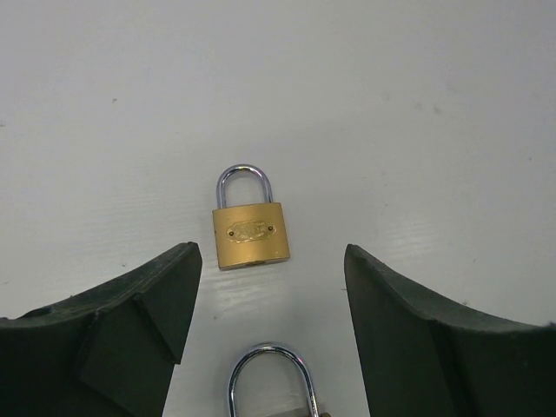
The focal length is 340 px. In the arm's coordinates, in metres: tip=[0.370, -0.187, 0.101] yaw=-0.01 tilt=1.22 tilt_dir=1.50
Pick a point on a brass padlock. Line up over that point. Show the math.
Brass padlock: pixel (249, 232)
Where the gripper would land: (255, 277)
Offset right in the picture ≈ -0.006 m
Offset up in the picture ≈ 0.028 m
Picture right, in the arm's axes = (cos(yaw), sin(yaw)) = (cos(-0.01), sin(-0.01)) = (1.000, -0.010)
Picture up, in the arm's axes = (-sin(yaw), cos(yaw)) = (0.010, 1.000)
Move = offset right × picture right + offset up × picture up = -0.006 × (1.000, -0.010) + 0.028 × (0.010, 1.000) = (-0.006, 0.028) m
Goal = tip + move = (0.370, -0.187) + (-0.006, 0.028) = (0.364, -0.159) m
Length of the move = √((-0.006)² + 0.028²) = 0.029 m
Lined up before moving (within 0.02 m)? 0.029 ≥ 0.02, so no
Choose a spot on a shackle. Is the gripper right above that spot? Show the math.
Shackle: pixel (244, 167)
Where the gripper would land: (255, 277)
Offset right in the picture ≈ -0.012 m
Offset up in the picture ≈ 0.079 m
Picture right, in the arm's axes = (cos(yaw), sin(yaw)) = (cos(-0.01), sin(-0.01)) = (1.000, -0.010)
Picture up, in the arm's axes = (-sin(yaw), cos(yaw)) = (0.010, 1.000)
Move = offset right × picture right + offset up × picture up = -0.012 × (1.000, -0.010) + 0.079 × (0.010, 1.000) = (-0.011, 0.079) m
Goal = tip + move = (0.370, -0.187) + (-0.011, 0.079) = (0.359, -0.108) m
Length of the move = √((-0.011)² + 0.079²) = 0.080 m
Lined up (within 0.02 m)? 0.080 ≥ 0.02, so no
